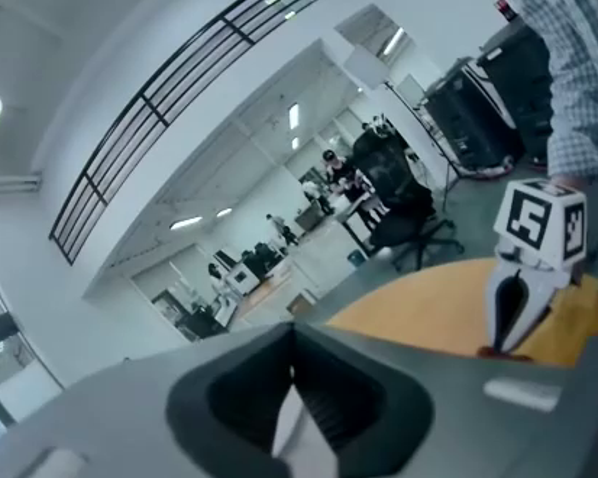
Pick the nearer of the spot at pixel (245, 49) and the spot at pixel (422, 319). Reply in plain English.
The spot at pixel (422, 319) is nearer the lens.
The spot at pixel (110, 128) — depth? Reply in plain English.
It's 2.07 m away.
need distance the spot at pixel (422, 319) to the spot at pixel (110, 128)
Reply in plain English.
Close to 3.61 m.
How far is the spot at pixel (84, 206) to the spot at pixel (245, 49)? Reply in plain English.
3.10 m or so.
